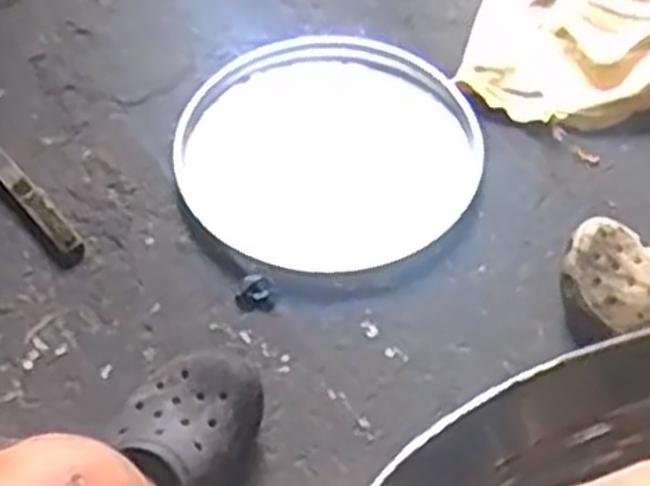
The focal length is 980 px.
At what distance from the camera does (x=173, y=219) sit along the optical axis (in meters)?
0.968

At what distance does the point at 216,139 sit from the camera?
100.3 cm

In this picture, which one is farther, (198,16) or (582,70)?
(198,16)

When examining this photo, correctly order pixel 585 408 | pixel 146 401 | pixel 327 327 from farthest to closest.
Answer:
1. pixel 327 327
2. pixel 146 401
3. pixel 585 408

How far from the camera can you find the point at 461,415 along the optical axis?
0.655m

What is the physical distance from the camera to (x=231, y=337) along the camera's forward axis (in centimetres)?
89.3

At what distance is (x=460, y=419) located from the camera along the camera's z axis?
2.147ft

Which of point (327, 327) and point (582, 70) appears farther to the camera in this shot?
point (582, 70)

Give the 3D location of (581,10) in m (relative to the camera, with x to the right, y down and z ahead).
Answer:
(0.291, -0.264, 1.107)

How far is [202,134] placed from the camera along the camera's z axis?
100.9 centimetres

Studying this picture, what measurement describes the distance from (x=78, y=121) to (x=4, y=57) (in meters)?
0.129

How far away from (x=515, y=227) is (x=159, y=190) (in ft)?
1.173

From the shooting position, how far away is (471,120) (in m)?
1.019

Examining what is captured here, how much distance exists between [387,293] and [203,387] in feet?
0.679

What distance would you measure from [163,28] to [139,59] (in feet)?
0.183

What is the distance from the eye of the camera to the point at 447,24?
1118 mm

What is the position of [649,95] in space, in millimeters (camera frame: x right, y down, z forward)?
(343, -156, 1031)

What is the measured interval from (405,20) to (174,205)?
1.179ft

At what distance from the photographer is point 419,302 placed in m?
0.905

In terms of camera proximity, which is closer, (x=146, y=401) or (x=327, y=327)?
(x=146, y=401)

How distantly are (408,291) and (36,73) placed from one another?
19.04 inches

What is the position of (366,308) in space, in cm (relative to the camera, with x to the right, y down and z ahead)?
(3.9, 6.1, 90.2)

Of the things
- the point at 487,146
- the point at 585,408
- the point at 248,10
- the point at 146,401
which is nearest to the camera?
the point at 585,408
